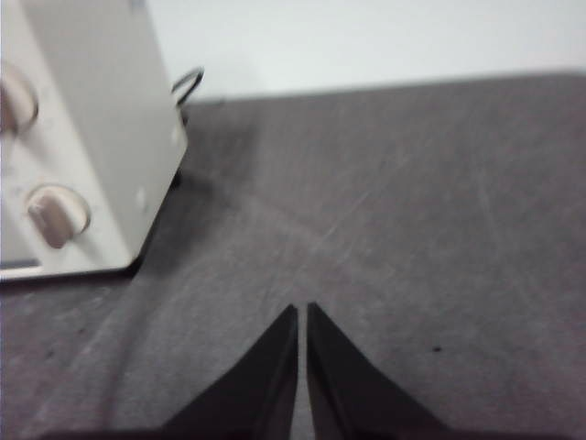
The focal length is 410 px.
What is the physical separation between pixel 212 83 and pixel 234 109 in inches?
3.24

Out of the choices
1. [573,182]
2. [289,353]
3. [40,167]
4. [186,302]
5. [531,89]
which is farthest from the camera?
[531,89]

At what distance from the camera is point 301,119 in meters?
0.575

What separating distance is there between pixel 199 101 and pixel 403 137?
0.356 m

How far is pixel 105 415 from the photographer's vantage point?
22.5 cm

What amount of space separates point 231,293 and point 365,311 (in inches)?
3.80

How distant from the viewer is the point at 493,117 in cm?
52.2

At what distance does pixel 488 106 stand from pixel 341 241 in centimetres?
35.2

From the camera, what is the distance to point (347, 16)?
62.4 centimetres

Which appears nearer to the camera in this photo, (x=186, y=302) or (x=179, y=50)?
(x=186, y=302)

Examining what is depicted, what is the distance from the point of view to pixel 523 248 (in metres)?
0.312

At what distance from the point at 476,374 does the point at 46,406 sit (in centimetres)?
24.1

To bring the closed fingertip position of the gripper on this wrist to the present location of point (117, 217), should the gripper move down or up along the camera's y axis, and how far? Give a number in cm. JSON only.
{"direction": "up", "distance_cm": 3.0}

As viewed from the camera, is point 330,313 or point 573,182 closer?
point 330,313

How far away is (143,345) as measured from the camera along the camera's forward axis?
0.867ft

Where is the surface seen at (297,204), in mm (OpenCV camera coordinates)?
(-3, -13, 391)

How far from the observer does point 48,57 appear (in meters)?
0.214

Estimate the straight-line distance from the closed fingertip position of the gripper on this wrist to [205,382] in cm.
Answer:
14.3

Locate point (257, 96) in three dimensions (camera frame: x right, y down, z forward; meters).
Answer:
(-0.070, -0.201, 0.682)

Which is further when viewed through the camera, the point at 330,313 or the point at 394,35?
the point at 394,35

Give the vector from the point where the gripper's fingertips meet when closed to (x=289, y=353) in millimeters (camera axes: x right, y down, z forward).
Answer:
(-3, 2, -26)

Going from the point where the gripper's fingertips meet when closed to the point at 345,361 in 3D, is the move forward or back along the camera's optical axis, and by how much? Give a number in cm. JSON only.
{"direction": "back", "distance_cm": 3.6}

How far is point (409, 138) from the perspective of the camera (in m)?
0.493

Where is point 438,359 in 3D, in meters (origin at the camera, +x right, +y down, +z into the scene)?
(0.079, 0.081, 0.239)

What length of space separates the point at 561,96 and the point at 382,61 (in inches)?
10.19

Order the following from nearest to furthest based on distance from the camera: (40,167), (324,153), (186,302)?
(40,167)
(186,302)
(324,153)

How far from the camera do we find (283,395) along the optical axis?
3.62 inches
